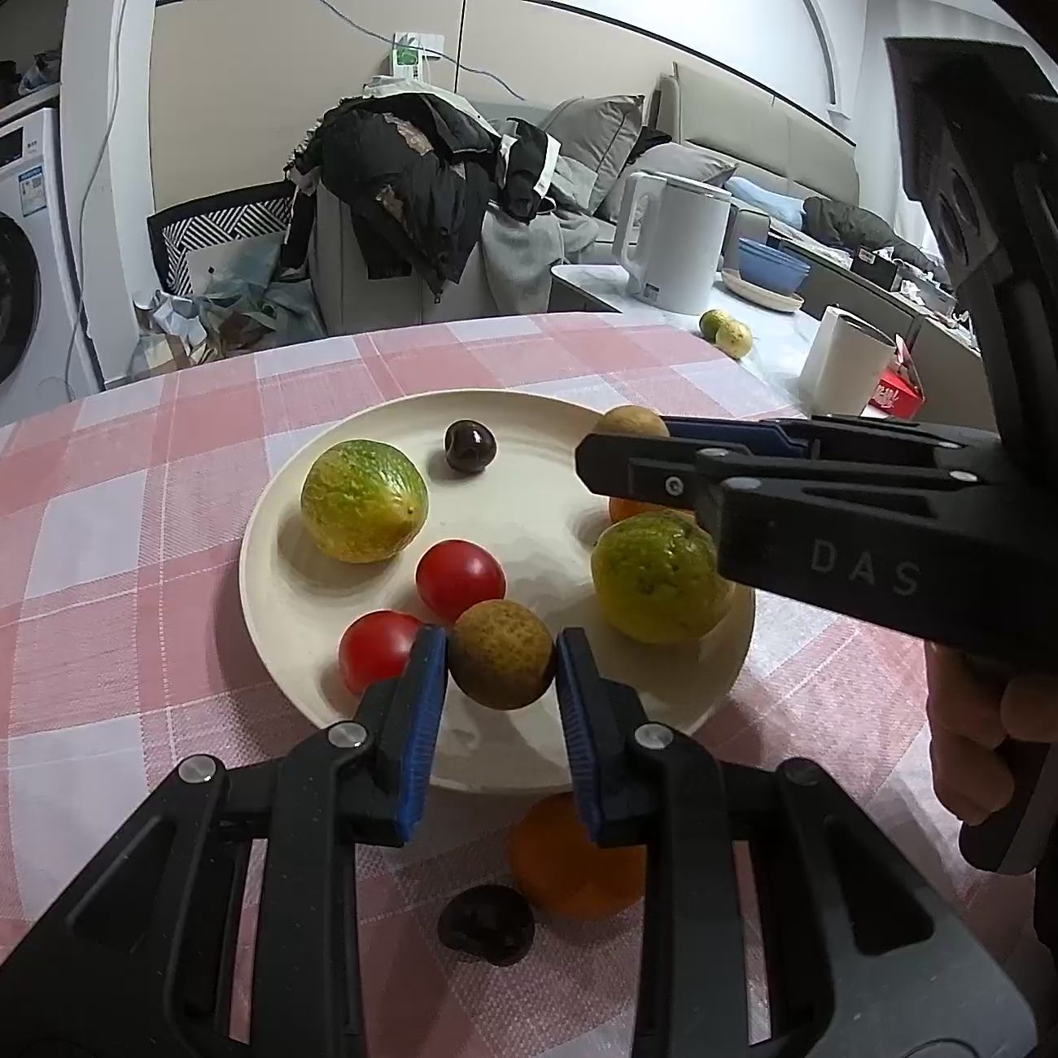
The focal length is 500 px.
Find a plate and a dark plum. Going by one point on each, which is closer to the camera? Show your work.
Plate: pixel (515, 424), depth ≈ 26.5 cm
Dark plum: pixel (470, 447), depth ≈ 23.7 cm
Compare the depths: 23.7 < 26.5
Closer to the camera: dark plum
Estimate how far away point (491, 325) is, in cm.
39.4
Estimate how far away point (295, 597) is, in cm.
18.4
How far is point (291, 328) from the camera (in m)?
1.308
